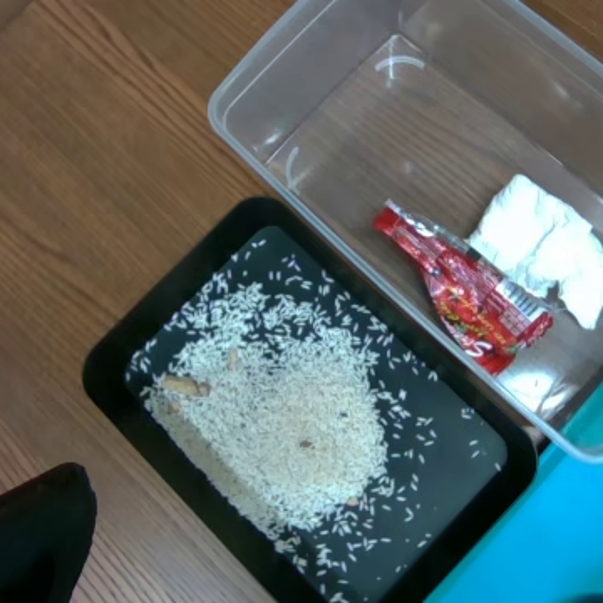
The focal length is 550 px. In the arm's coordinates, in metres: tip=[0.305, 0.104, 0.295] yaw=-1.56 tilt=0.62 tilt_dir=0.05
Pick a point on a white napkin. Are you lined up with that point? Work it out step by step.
White napkin: at (535, 240)
Going straight down, the gripper lands at: (367, 420)
Gap right in the picture ≈ 0.114 m
Gap up in the picture ≈ 0.123 m
Picture right, in the arm's axes = (cos(yaw), sin(yaw)) = (cos(-1.56), sin(-1.56)) = (0.011, -1.000)
Picture up, in the arm's axes = (-sin(yaw), cos(yaw)) = (1.000, 0.011)
Move = gap right × picture right + gap up × picture up = 0.114 × (0.011, -1.000) + 0.123 × (1.000, 0.011) = (0.124, -0.113) m
Target = tip + move = (0.305, 0.104) + (0.124, -0.113) = (0.429, -0.009) m
Length of the move = √(0.124² + (-0.113)²) = 0.168 m
Lined up (within 0.02 m)? 0.168 ≥ 0.02, so no
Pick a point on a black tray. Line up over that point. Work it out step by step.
Black tray: at (468, 513)
Going straight down, the gripper lands at: (367, 420)
Gap right in the picture ≈ 0.070 m
Gap up in the picture ≈ -0.063 m
Picture right, in the arm's axes = (cos(yaw), sin(yaw)) = (cos(-1.56), sin(-1.56)) = (0.011, -1.000)
Picture up, in the arm's axes = (-sin(yaw), cos(yaw)) = (1.000, 0.011)
Move = gap right × picture right + gap up × picture up = 0.070 × (0.011, -1.000) + (-0.063) × (1.000, 0.011) = (-0.062, -0.071) m
Target = tip + move = (0.305, 0.104) + (-0.062, -0.071) = (0.243, 0.033) m
Length of the move = √((-0.062)² + (-0.071)²) = 0.094 m
Already lined up (within 0.02 m)? 0.094 ≥ 0.02, so no
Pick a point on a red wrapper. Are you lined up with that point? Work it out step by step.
Red wrapper: at (498, 319)
Going straight down, the gripper lands at: (367, 420)
Gap right in the picture ≈ 0.087 m
Gap up in the picture ≈ 0.068 m
Picture right, in the arm's axes = (cos(yaw), sin(yaw)) = (cos(-1.56), sin(-1.56)) = (0.011, -1.000)
Picture up, in the arm's axes = (-sin(yaw), cos(yaw)) = (1.000, 0.011)
Move = gap right × picture right + gap up × picture up = 0.087 × (0.011, -1.000) + 0.068 × (1.000, 0.011) = (0.069, -0.086) m
Target = tip + move = (0.305, 0.104) + (0.069, -0.086) = (0.374, 0.018) m
Length of the move = √(0.069² + (-0.086)²) = 0.110 m
Lined up (within 0.02 m)? 0.110 ≥ 0.02, so no
